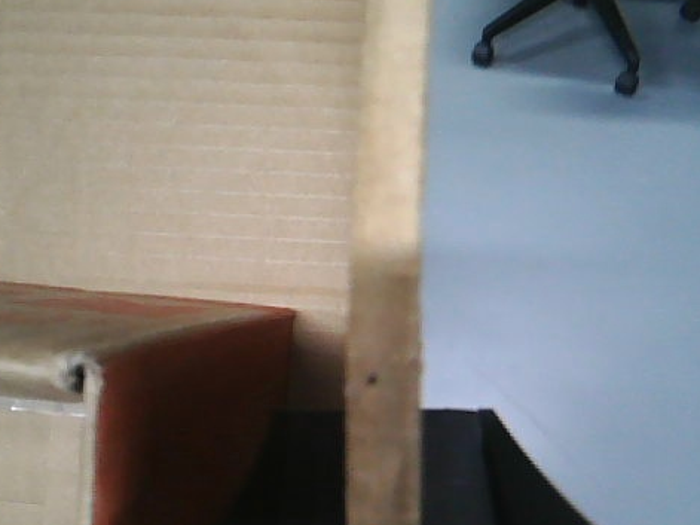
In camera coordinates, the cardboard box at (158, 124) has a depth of 0.268 m.
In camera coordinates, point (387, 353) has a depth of 0.081 m.
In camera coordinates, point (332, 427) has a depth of 0.105 m.
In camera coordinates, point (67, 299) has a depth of 0.202 m.
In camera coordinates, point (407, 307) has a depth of 0.080 m.
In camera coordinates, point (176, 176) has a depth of 0.267 m.
